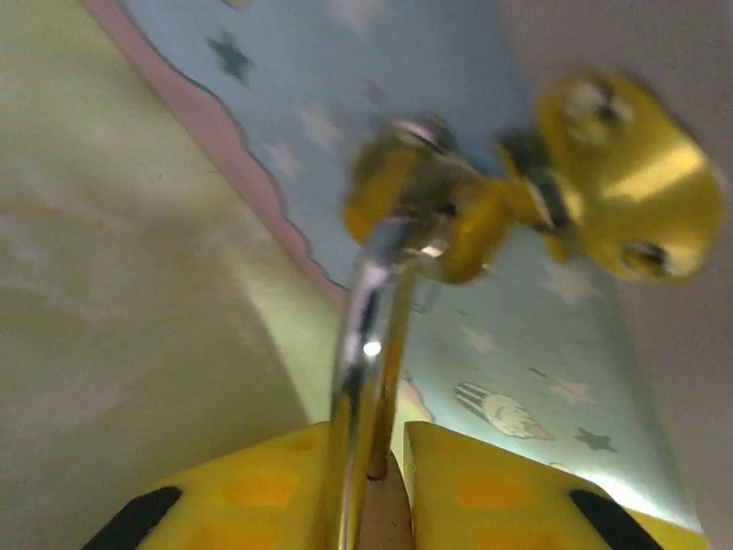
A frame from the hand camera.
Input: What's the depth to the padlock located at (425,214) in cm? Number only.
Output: 5.7
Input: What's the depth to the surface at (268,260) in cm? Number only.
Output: 8.8
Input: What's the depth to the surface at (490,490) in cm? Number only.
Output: 6.5
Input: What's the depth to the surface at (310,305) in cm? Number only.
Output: 9.5
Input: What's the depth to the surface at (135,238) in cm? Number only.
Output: 7.3
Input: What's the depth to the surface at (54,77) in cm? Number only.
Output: 6.6
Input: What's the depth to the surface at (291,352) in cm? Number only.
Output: 9.2
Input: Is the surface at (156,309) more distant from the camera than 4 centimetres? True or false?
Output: true
